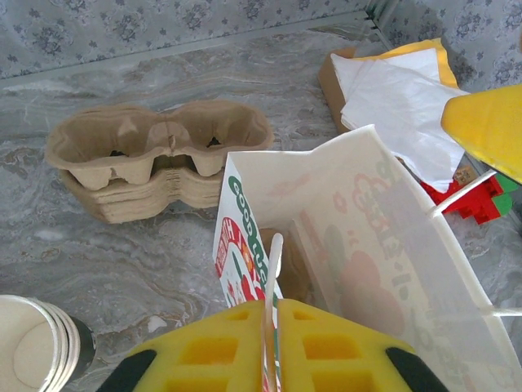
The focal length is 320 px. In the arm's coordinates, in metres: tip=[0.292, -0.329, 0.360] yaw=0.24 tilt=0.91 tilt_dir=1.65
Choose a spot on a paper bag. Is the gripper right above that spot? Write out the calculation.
Paper bag: at (359, 237)
Spot straight below the gripper: (214, 343)
Offset right in the picture: about 0.110 m
Offset up in the picture: about 0.081 m
Picture right, in the arm's axes = (cos(yaw), sin(yaw)) = (cos(0.24), sin(0.24)) = (0.971, 0.238)
Picture up, in the arm's axes = (-sin(yaw), cos(yaw)) = (-0.238, 0.971)
Move = offset right * picture right + offset up * picture up = 0.110 * (0.971, 0.238) + 0.081 * (-0.238, 0.971) = (0.088, 0.105) m
Goal = tip + move = (0.292, -0.329) + (0.088, 0.105) = (0.380, -0.224) m
Distance to move = sqrt(0.088^2 + 0.105^2) = 0.137 m
Lined up (within 0.02 m)? 0.137 >= 0.02, so no
